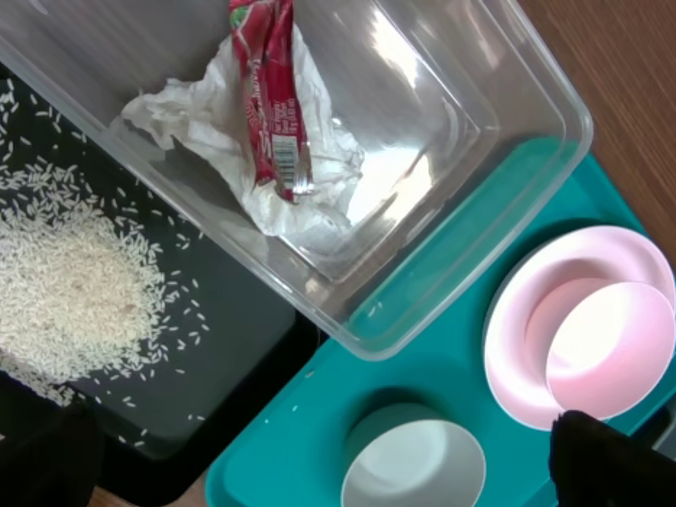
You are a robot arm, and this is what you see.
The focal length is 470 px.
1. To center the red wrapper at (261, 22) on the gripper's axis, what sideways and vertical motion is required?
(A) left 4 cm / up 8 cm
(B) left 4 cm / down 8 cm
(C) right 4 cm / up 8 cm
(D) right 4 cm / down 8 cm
A
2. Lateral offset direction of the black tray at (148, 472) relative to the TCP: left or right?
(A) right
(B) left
B
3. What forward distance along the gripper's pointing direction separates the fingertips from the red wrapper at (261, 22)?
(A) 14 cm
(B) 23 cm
B
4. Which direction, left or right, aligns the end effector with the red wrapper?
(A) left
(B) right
A
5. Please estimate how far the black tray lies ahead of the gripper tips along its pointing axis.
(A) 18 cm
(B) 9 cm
A
